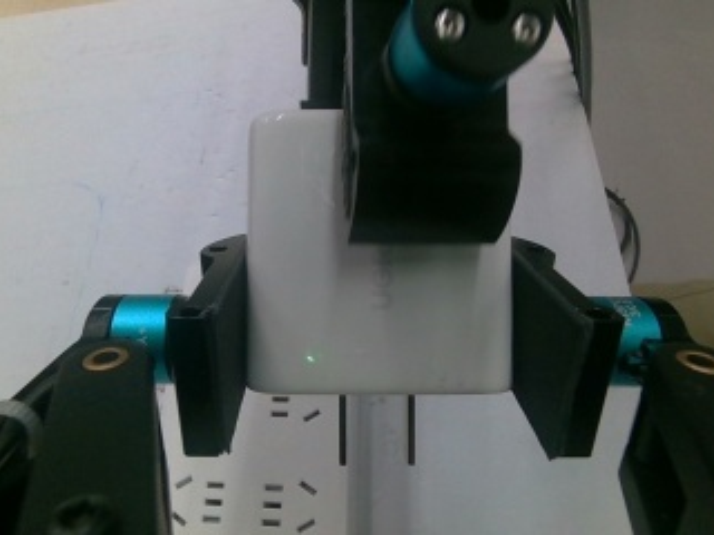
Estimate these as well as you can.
The depth at pixel 282,431 is 202 mm.
From the lens, the white power strip at 302,491 is about 191 mm away.
Of pixel 353,146 and pixel 690,201, the one in front from the camera's view is pixel 353,146.
In camera coordinates, the white USB charger at 369,302 has a depth of 94 mm.
